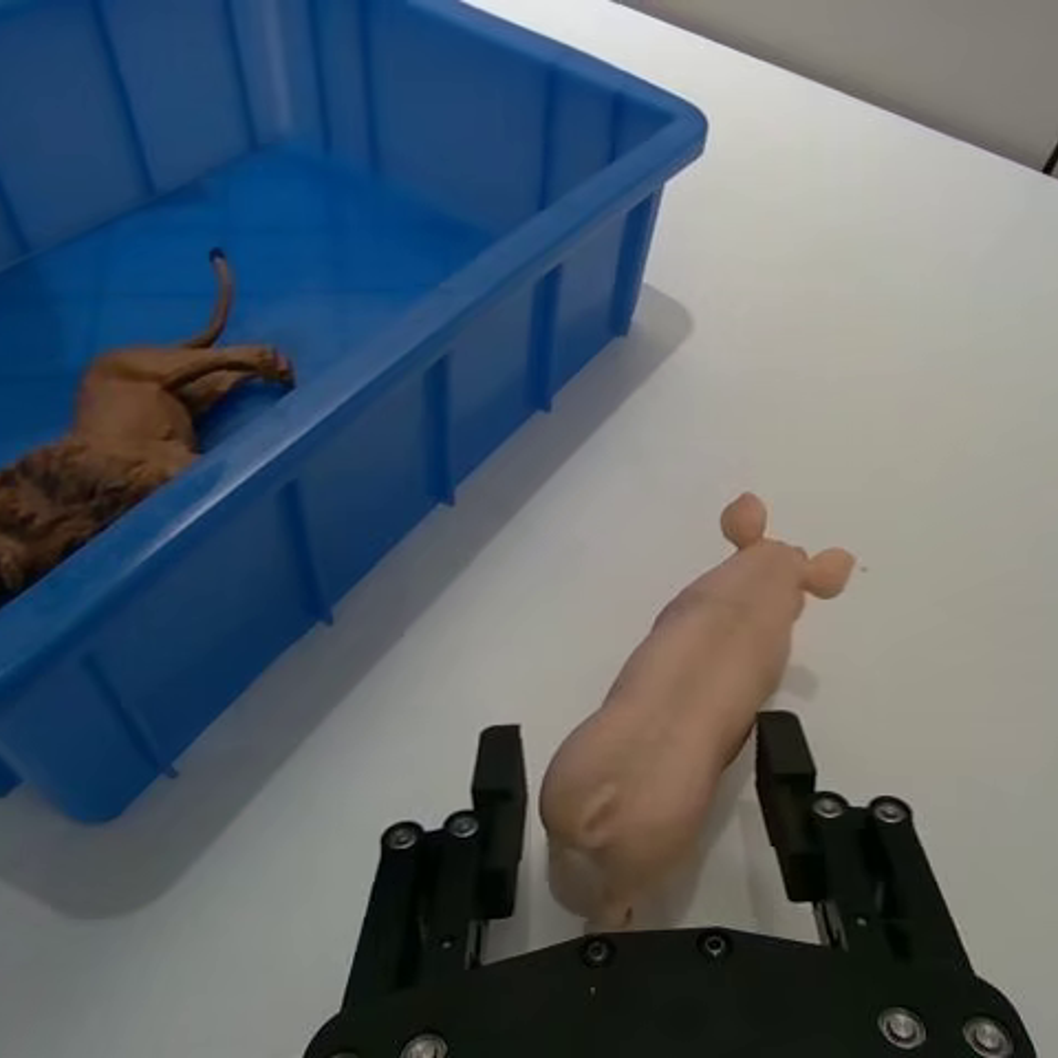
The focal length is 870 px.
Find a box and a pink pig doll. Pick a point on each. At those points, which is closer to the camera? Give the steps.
Box: pixel (664, 144), depth ≈ 23.4 cm
Pink pig doll: pixel (686, 664), depth ≈ 16.1 cm
Compare the depths: 16.1 < 23.4
Answer: pink pig doll
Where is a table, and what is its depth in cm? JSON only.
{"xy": [1017, 441], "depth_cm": 28.8}
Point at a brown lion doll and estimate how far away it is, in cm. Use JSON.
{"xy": [93, 452], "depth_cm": 18.4}
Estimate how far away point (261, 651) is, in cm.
18.8
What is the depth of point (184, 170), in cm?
29.3
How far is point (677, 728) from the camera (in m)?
0.151
